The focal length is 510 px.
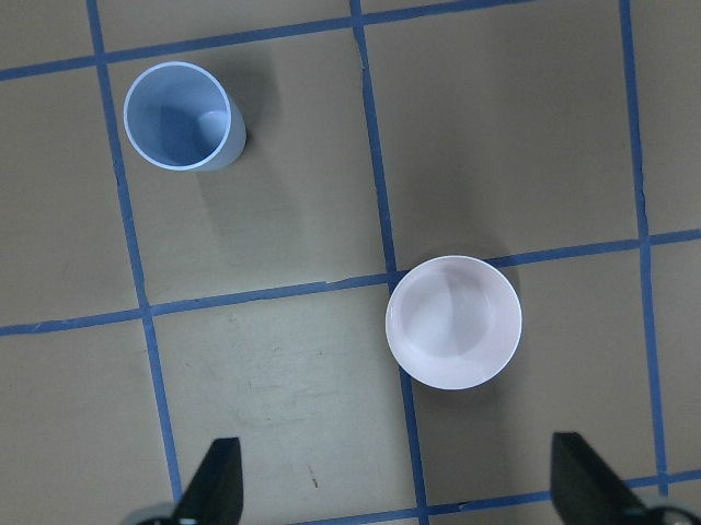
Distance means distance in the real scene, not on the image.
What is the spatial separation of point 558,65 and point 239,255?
0.342 meters

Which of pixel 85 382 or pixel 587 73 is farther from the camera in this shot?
pixel 85 382

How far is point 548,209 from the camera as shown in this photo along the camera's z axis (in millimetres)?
481

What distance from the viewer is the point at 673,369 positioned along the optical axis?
502mm

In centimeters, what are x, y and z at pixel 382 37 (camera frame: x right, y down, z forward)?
(2.1, -20.2, 46.1)

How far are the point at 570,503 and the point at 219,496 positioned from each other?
8.5 cm

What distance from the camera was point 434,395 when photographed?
0.505 m

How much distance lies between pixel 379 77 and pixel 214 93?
5.80 inches

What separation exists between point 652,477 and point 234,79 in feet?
1.857

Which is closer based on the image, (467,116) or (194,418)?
(467,116)

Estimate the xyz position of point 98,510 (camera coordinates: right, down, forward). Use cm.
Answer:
(-26.7, 25.5, 52.1)

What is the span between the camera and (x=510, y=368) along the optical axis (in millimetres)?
502

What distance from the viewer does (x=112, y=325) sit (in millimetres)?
496

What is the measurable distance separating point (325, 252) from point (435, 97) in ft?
0.573

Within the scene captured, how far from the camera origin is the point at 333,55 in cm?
46.4

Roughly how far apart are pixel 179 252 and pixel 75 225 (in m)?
0.101

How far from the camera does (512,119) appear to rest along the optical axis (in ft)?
1.543

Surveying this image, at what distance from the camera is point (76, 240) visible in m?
0.487

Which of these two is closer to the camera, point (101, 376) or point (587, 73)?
point (587, 73)

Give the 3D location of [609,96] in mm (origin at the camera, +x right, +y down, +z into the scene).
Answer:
(228, -150, 466)

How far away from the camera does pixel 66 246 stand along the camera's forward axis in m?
0.488
